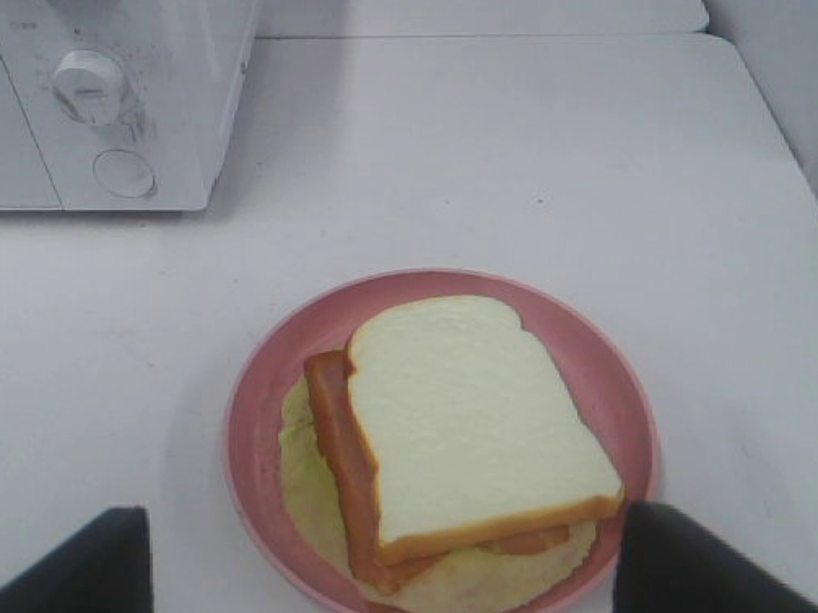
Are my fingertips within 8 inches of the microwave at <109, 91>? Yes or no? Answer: no
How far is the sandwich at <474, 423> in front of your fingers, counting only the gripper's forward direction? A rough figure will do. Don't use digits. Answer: nine inches
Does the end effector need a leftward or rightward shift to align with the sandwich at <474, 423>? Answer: right
